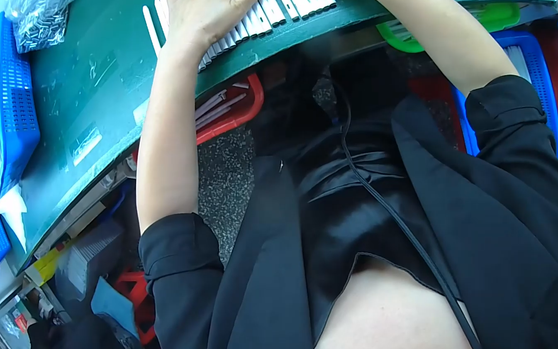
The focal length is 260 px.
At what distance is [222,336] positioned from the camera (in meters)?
0.174

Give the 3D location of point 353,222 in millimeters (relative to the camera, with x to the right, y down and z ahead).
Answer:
(67, 42, 218)

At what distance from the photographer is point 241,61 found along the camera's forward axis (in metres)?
0.293

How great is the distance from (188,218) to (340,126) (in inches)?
11.93

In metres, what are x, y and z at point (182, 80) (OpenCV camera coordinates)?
(-0.103, -0.102, 0.244)

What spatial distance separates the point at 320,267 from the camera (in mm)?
189

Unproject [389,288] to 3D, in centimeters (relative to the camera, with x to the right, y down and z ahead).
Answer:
(7.7, 7.9, 15.3)

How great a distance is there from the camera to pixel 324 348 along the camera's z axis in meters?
0.140

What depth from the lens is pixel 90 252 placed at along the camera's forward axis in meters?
1.132

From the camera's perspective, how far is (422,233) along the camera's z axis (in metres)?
0.177

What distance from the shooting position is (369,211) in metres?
0.223

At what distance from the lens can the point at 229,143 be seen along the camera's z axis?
1164 mm

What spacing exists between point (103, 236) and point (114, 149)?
1241mm

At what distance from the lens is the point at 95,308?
3.692 feet
